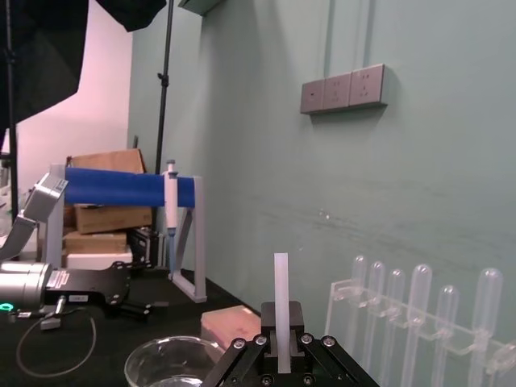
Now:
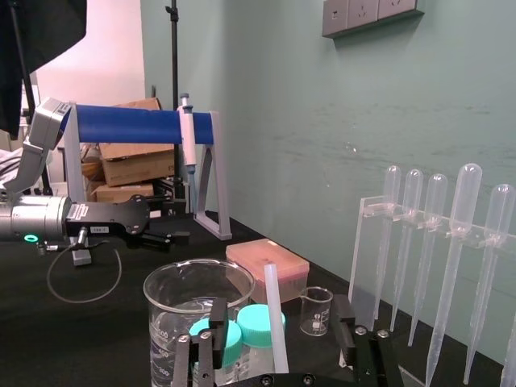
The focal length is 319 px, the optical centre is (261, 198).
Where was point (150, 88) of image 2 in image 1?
[132, 137]
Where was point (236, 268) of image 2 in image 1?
[216, 347]
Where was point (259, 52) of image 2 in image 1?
[241, 118]
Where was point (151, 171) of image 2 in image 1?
[126, 220]
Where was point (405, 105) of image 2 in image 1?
[373, 181]
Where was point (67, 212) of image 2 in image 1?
[47, 280]
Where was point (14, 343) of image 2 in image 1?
out of view
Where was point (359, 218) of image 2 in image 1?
[330, 301]
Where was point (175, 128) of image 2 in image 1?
[159, 192]
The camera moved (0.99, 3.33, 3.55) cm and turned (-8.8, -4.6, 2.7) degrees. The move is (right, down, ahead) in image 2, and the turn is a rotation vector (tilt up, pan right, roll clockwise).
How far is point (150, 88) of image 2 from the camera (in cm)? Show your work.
Match in image 1: (132, 137)
Lens distortion: small
Corrected for the turn = (132, 137) rotated by (8.8, 4.6, -2.7) degrees = (153, 93)
Disparity in y = 93 - 88 = 5 px, too small to triangulate
Estimated depth ≈ 236.0 cm
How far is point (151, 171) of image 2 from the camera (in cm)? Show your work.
Match in image 1: (126, 220)
Lens distortion: small
Corrected for the turn = (126, 220) rotated by (8.8, 4.6, -2.7) degrees = (155, 177)
Disparity in y = 177 - 171 = 6 px, too small to triangulate
Estimated depth ≈ 185.4 cm
